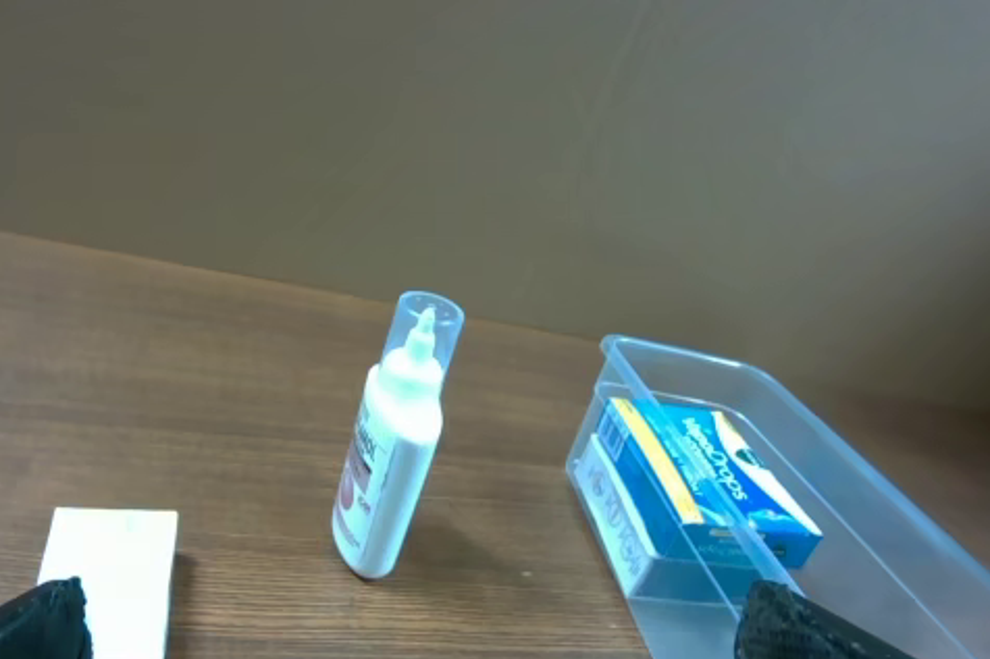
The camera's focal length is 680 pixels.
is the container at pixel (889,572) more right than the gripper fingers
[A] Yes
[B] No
[A]
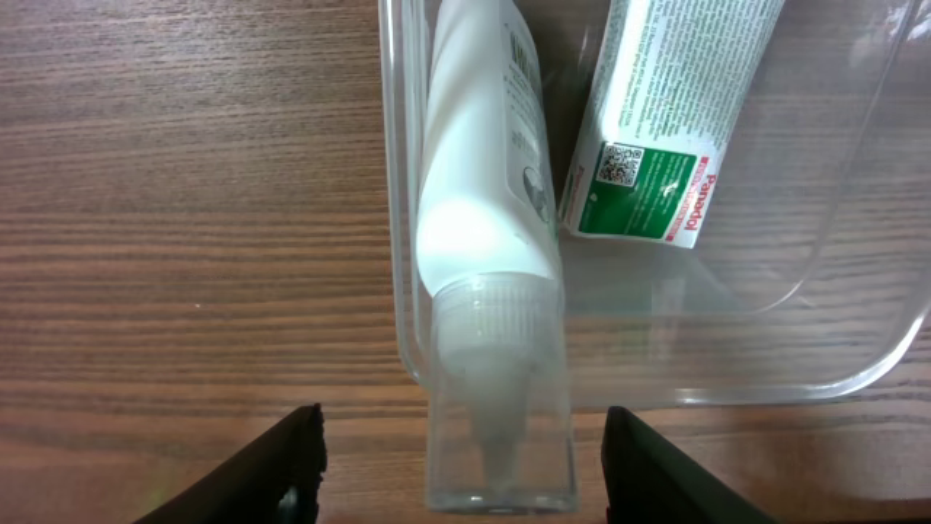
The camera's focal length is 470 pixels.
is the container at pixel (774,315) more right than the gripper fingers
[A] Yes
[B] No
[A]
